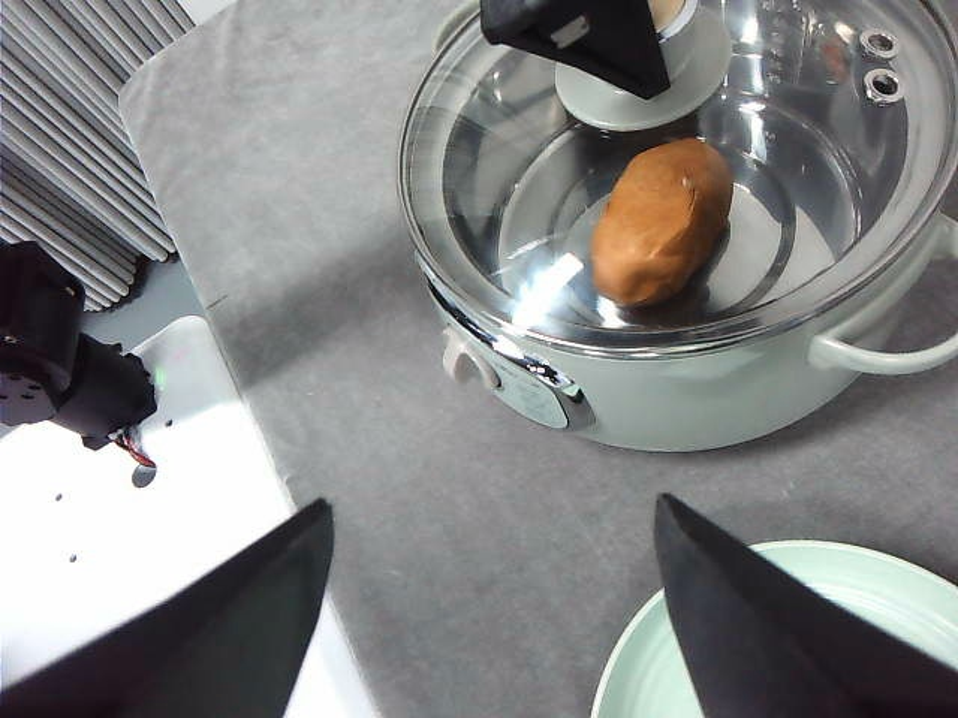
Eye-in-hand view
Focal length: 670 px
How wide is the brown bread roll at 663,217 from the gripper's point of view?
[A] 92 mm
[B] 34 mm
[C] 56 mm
[C] 56 mm
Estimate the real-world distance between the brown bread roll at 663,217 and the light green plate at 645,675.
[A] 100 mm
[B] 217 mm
[B] 217 mm
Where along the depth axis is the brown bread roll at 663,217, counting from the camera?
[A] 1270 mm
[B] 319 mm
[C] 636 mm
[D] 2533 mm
[B] 319 mm
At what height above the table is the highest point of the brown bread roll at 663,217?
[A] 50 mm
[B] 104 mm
[B] 104 mm
